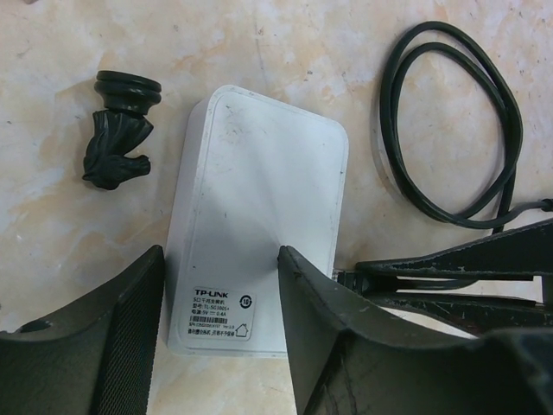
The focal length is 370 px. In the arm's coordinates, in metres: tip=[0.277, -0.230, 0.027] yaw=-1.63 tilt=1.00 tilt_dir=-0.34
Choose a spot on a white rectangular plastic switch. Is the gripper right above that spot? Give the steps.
White rectangular plastic switch: pixel (265, 151)
Where the gripper would land: (222, 256)
Error right in the picture ≈ 0.015 m
Error up in the picture ≈ 0.042 m
Picture right, in the arm's axes = (cos(yaw), sin(yaw)) = (cos(-1.63), sin(-1.63)) = (-0.059, -0.998)
Picture up, in the arm's axes = (-sin(yaw), cos(yaw)) = (0.998, -0.059)
Move = error right × picture right + error up × picture up = 0.015 × (-0.059, -0.998) + 0.042 × (0.998, -0.059) = (0.041, -0.017) m
Target = tip + move = (0.277, -0.230) + (0.041, -0.017) = (0.318, -0.247) m
Distance to move = √(0.041² + (-0.017)²) = 0.044 m
Lined up (within 0.02 m)? 0.044 ≥ 0.02, so no
